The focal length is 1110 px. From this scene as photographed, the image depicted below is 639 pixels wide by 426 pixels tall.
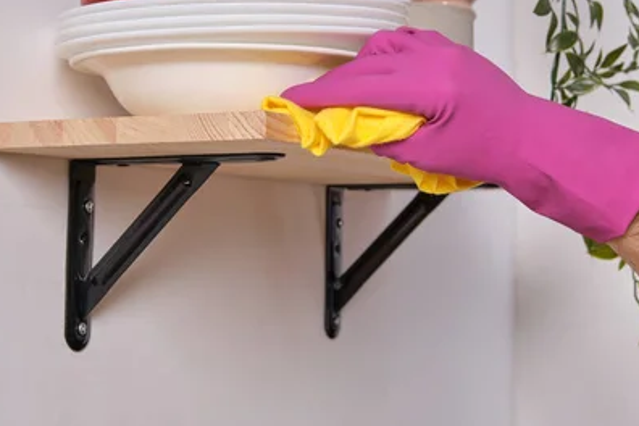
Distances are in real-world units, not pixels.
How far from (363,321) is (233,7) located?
65 cm

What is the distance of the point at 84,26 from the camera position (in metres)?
0.79

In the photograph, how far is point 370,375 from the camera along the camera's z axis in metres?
1.34

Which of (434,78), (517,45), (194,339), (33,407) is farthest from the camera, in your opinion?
(517,45)

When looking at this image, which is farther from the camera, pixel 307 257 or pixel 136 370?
pixel 307 257

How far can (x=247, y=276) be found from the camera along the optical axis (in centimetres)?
113

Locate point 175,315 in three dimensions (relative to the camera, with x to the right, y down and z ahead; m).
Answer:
(-0.13, 0.09, 1.03)

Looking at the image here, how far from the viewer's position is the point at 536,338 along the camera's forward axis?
5.57 feet

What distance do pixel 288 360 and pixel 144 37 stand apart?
52cm

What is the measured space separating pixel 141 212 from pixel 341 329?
397 millimetres

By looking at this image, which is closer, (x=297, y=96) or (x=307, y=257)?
(x=297, y=96)

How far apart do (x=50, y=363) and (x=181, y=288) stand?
18 centimetres

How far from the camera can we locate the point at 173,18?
75cm

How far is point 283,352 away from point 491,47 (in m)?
0.65

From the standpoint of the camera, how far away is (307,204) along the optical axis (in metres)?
1.24

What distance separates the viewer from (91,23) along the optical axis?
2.59 ft

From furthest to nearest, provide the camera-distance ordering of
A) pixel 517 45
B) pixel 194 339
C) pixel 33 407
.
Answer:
pixel 517 45 → pixel 194 339 → pixel 33 407

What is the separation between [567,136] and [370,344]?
0.66 metres

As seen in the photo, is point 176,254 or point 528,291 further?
point 528,291

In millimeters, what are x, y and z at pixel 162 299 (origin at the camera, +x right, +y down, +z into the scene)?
(-143, 78, 1017)

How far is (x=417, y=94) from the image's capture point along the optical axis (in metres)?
0.68

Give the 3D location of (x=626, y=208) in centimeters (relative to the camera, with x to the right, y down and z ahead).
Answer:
(21, 0, 73)

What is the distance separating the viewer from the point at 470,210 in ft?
5.13
